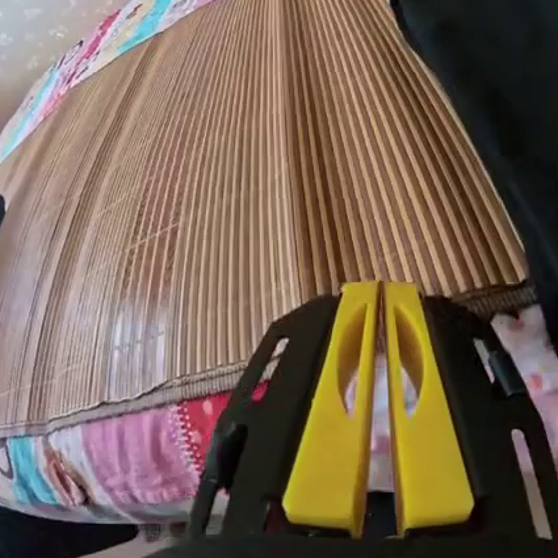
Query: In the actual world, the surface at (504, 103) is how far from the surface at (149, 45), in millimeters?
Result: About 756 mm apart.
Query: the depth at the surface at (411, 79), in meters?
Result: Estimated at 0.243 m.
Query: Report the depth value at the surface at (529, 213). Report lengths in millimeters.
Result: Looks like 120 mm.
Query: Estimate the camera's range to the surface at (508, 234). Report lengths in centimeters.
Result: It's 15.6 cm away.
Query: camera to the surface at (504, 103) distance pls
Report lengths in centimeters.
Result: Maybe 14.2 cm.
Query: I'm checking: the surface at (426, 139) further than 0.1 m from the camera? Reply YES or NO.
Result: YES
